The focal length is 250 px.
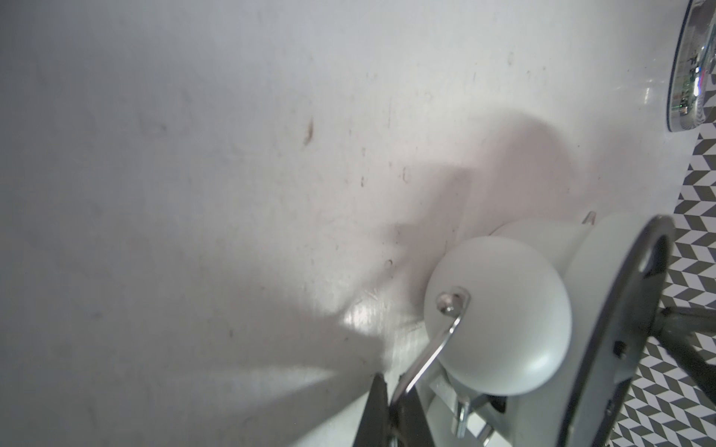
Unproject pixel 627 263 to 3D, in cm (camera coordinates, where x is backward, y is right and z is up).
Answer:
(-8.3, 8.5, -0.9)

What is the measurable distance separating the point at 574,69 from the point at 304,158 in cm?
15.6

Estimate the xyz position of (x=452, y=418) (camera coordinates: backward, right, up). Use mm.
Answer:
(-116, 37, -80)

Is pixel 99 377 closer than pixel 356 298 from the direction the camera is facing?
Yes

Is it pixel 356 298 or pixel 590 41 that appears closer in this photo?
pixel 356 298

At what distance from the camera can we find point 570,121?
0.467 feet

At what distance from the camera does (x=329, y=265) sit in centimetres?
7.7

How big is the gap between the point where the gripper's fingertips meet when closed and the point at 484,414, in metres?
0.056

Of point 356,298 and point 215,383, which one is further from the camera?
point 356,298

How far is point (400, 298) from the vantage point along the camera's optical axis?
10.0cm

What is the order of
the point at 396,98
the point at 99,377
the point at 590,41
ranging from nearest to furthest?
the point at 99,377
the point at 396,98
the point at 590,41

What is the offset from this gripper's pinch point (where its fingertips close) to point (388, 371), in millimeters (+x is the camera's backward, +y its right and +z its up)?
(-11, 7, -4)

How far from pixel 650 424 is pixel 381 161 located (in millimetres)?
894

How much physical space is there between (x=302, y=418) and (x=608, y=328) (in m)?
0.106

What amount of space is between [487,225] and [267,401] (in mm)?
107

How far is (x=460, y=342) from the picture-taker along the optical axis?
88 millimetres

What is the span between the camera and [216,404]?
6.9 cm

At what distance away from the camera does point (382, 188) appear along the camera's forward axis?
3.14 inches

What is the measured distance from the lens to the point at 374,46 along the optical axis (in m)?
0.068

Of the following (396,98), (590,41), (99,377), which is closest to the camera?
(99,377)

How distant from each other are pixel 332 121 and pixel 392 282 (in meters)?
0.056

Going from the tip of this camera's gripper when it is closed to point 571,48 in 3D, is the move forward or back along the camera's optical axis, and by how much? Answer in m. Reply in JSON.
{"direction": "forward", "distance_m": 0.032}

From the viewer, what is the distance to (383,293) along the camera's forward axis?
3.71 inches

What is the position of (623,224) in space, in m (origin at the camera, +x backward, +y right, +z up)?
(-0.092, 0.092, 0.003)

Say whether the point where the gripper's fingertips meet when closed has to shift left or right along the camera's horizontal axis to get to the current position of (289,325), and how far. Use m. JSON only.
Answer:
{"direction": "left", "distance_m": 0.025}

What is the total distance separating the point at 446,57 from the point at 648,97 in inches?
10.51

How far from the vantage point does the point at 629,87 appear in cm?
18.9
